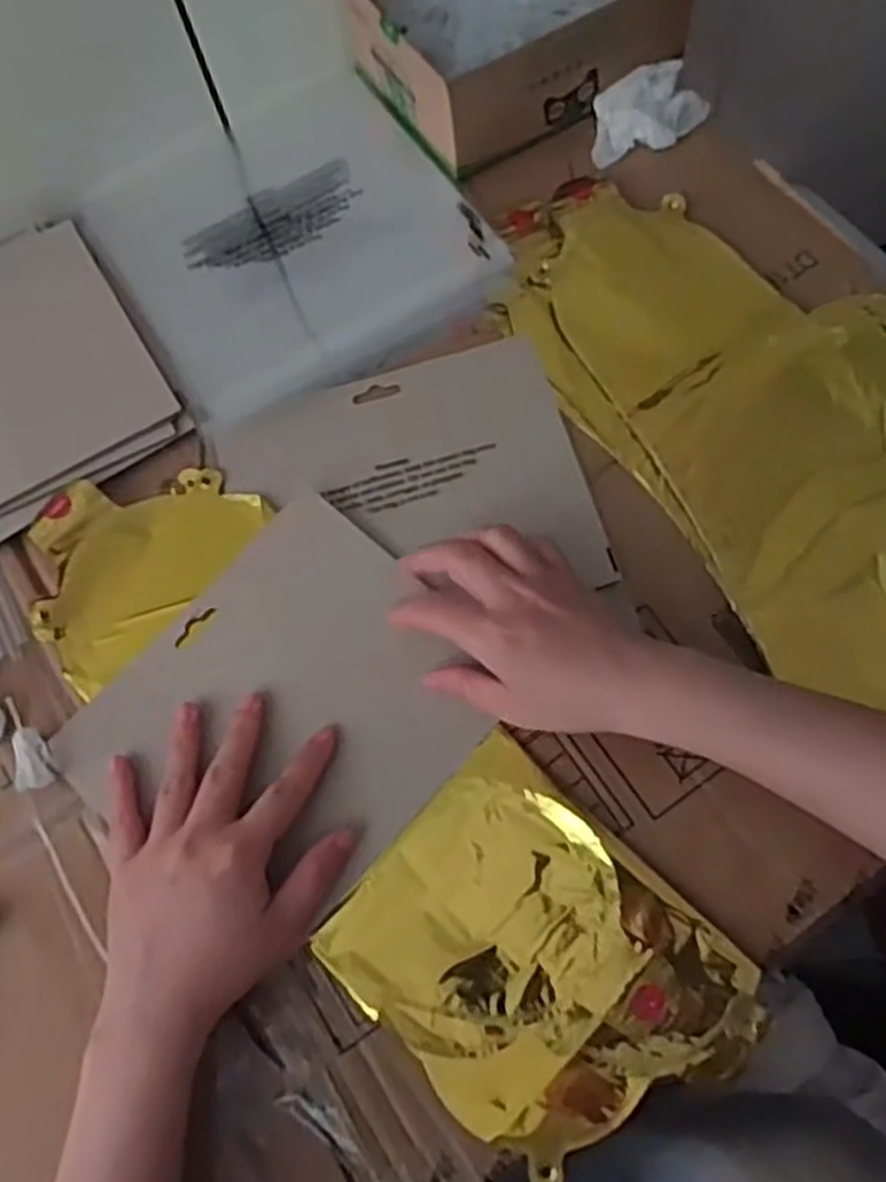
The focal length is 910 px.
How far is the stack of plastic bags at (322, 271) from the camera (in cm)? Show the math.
Endpoints: (141, 334), (445, 175)
Actual size ≈ 21.6 cm
Size in the image = √((445 − 141)² + (334 − 175)²) = 343 px
Depth = focal length × actual size ÷ size in the image = 910 × 21.6 ÷ 343 = 57.3 cm
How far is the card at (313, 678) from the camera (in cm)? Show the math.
Endpoints: (93, 814), (371, 537)
Actual size ≈ 20.1 cm
Size in the image = √((371 − 93)² + (814 − 537)²) = 392 px
Depth = focal length × actual size ÷ size in the image = 910 × 20.1 ÷ 392 = 46.7 cm
